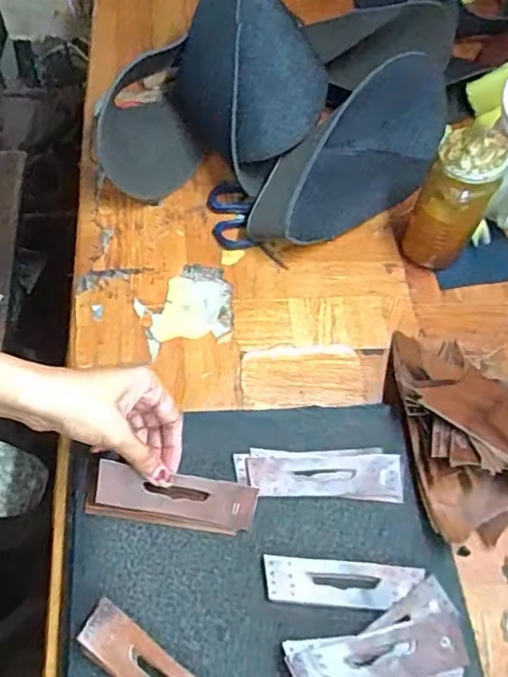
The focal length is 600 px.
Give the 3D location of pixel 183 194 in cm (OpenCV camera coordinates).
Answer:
(-8.2, -16.4, 67.2)

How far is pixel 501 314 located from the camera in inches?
24.99

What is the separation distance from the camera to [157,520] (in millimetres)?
463

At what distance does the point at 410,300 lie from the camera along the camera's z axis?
631 mm

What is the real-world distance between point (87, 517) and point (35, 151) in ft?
3.319

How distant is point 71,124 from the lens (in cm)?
122.8

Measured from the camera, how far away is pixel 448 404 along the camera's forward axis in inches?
19.43

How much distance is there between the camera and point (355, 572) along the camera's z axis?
46.4 cm

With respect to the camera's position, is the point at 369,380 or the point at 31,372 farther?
the point at 369,380

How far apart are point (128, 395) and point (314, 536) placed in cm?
18.4

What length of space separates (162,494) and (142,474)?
2.6cm

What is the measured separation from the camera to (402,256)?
65.5 cm

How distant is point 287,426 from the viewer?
1.697 ft

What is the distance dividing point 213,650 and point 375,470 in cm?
18.7

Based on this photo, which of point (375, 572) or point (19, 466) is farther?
point (19, 466)

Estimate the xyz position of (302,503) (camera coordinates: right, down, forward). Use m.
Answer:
(0.037, 0.132, 0.488)

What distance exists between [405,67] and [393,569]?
1.669 ft

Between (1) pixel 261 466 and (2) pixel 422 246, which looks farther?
(2) pixel 422 246

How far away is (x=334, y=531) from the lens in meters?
0.482

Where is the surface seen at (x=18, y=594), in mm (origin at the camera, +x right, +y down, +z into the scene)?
(-449, 488, 1100)

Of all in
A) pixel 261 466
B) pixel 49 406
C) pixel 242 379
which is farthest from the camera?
pixel 242 379

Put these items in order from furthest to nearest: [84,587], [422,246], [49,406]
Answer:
[422,246] → [84,587] → [49,406]

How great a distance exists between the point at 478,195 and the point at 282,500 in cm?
32.4
